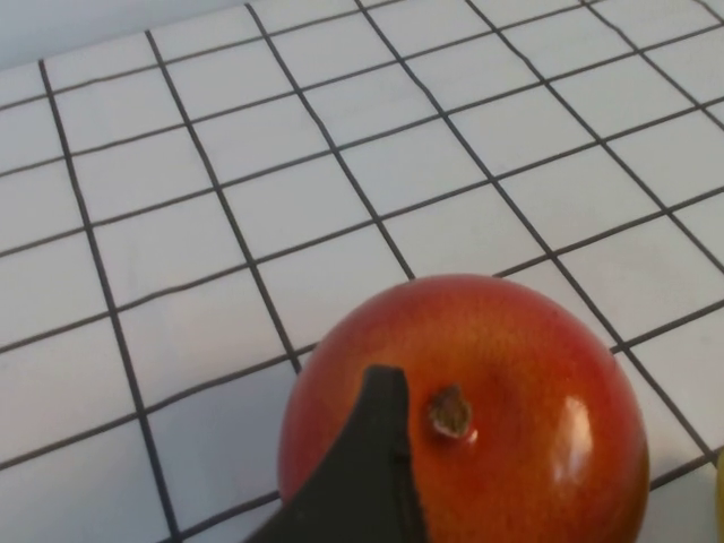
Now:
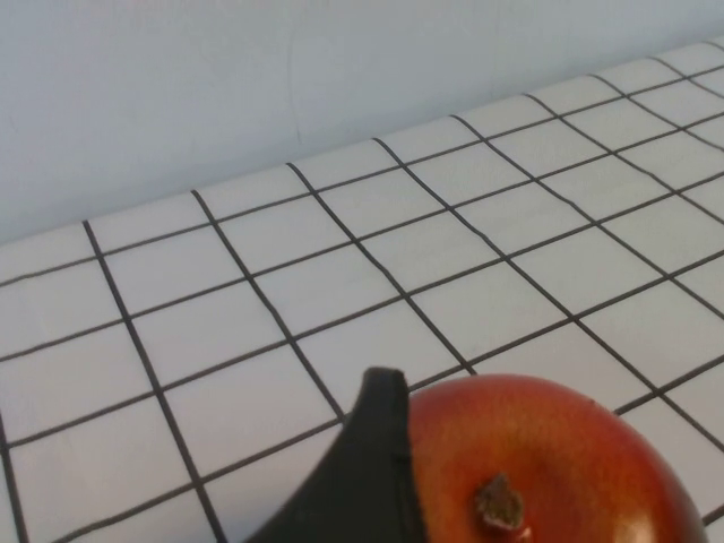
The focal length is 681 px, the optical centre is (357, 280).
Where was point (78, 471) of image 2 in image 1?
[150, 249]
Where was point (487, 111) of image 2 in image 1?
out of view
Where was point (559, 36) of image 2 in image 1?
out of view
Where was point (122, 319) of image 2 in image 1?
[184, 124]
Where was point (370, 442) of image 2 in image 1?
on the gripper
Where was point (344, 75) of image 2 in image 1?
out of view
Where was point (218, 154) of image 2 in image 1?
out of view
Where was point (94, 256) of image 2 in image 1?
[156, 64]
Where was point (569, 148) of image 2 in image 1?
out of view
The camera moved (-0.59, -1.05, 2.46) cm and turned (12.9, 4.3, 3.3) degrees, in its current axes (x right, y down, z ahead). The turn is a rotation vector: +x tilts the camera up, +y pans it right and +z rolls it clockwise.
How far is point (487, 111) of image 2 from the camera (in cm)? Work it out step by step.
In image 1: out of view, so can't triangulate
Depth by eye ≈ 38.4 cm
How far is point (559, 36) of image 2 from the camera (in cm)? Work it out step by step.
In image 1: out of view, so can't triangulate
Depth by eye ≈ 39.3 cm
